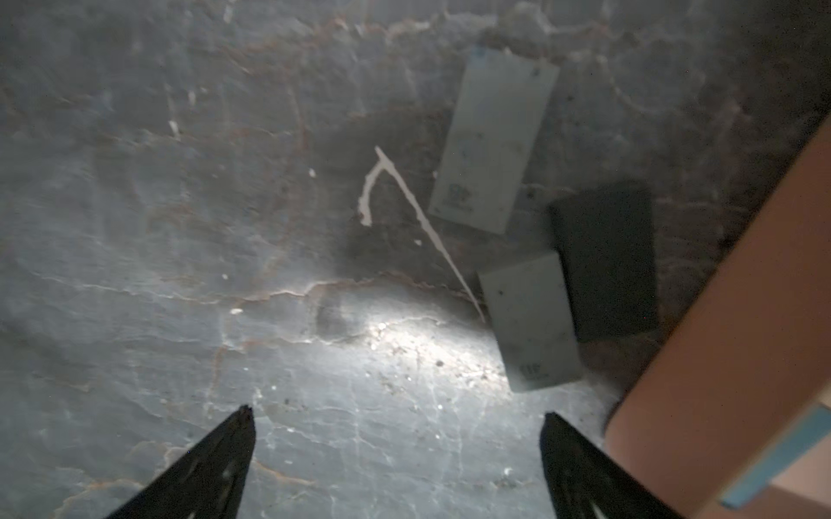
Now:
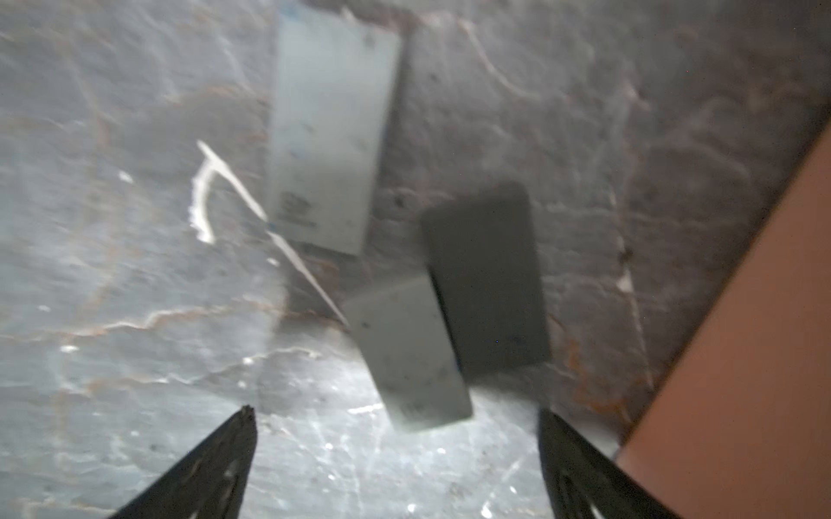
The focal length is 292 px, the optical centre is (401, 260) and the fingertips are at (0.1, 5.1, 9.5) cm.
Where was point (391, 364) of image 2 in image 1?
[517, 328]
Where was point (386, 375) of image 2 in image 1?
[512, 337]
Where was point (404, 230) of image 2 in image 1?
[531, 218]
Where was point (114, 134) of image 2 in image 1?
[310, 141]
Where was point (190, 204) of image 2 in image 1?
[360, 195]
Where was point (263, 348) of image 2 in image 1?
[397, 316]
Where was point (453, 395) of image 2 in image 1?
[568, 358]
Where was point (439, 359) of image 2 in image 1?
[560, 325]
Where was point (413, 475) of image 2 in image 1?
[512, 438]
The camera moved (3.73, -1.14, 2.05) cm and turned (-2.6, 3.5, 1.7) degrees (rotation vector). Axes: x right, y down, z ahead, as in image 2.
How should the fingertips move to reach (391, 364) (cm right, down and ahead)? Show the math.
In image 1: (517, 328)
Lens distortion: small
Without the rotation = (517, 328) rotated by (2.6, -3.5, -1.7) degrees = (498, 310)
Disparity in x = 498 − 391 = 107 px
Pixels from centre = 498 − 401 = 97 px
Depth = (focal length × move right − pixels from centre × move ahead) ÷ disparity = (292 × 3.73 − 97 × 2.05) ÷ 107 = (1089.16 − 198.85) ÷ 107 = 890.31 ÷ 107 = 8.3 cm
Right of the camera ≈ -0.3 cm
Down from the camera ≈ 2.8 cm
Offset = (right, down, depth) − fingertips = (-0.3, 2.8, 8.3) − (0.1, 5.1, 9.5) = (-0.4, -2.3, -1.2) cm
Between the fingers? no
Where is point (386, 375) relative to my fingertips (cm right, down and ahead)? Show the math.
In image 1: (512, 337)
Lens distortion: small
Without the rotation = (512, 337) rotated by (2.6, -3.5, -1.7) degrees = (493, 319)
Disparity in x = 493 − 386 = 107 px
Pixels from centre = 493 − 401 = 92 px
Depth = (focal length × move right − pixels from centre × move ahead) ÷ disparity = (292 × 3.73 − 92 × 2.05) ÷ 107 = (1089.16 − 188.6) ÷ 107 = 900.56 ÷ 107 = 8.4 cm
Right of the camera ≈ -0.4 cm
Down from the camera ≈ 3.1 cm
Offset = (right, down, depth) − fingertips = (-0.4, 3.1, 8.4) − (0.1, 5.1, 9.5) = (-0.5, -2.0, -1.1) cm
Between the fingers? no
